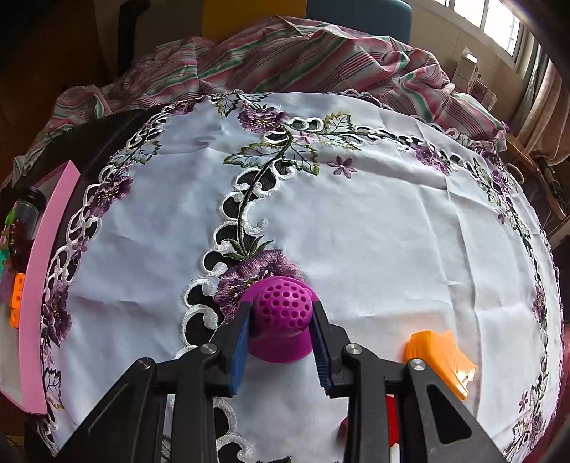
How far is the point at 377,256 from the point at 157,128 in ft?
1.022

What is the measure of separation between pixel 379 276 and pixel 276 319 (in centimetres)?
9.5

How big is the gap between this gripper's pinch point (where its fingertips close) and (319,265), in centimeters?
4.5

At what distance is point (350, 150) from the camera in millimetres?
208

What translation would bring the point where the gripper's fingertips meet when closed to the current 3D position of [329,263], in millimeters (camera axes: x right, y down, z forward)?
(35, -26, 28)

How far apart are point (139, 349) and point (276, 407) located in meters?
0.098

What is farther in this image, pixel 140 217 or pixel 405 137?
pixel 405 137

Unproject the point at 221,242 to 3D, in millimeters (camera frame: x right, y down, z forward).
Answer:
(-44, -5, 160)

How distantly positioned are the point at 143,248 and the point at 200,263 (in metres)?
0.054

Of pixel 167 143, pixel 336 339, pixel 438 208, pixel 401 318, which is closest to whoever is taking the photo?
pixel 336 339

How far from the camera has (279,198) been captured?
18.3cm

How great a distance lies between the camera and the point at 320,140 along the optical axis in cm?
22.3

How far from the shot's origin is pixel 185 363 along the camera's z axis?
6.8 centimetres

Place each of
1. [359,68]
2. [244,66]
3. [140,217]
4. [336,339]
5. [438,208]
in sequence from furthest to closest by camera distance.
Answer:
1. [244,66]
2. [359,68]
3. [438,208]
4. [140,217]
5. [336,339]

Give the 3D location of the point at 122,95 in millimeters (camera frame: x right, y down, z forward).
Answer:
(-485, -473, 411)

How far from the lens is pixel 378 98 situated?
0.291m

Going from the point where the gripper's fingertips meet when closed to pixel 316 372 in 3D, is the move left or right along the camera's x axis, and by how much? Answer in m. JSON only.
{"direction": "right", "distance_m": 0.022}

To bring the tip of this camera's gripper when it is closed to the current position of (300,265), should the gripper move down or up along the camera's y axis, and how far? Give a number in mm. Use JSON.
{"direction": "up", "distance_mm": 25}

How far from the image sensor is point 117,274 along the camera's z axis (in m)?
0.139

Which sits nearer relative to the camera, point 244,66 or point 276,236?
point 276,236

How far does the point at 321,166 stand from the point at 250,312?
0.158m

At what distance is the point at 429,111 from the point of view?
0.873ft

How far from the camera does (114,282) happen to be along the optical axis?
13.6 cm

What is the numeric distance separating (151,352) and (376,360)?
134 mm

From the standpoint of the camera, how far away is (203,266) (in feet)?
0.492

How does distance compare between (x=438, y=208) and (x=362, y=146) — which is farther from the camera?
(x=362, y=146)

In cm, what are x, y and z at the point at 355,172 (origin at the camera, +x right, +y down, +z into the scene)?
(7.6, -7.8, 20.3)
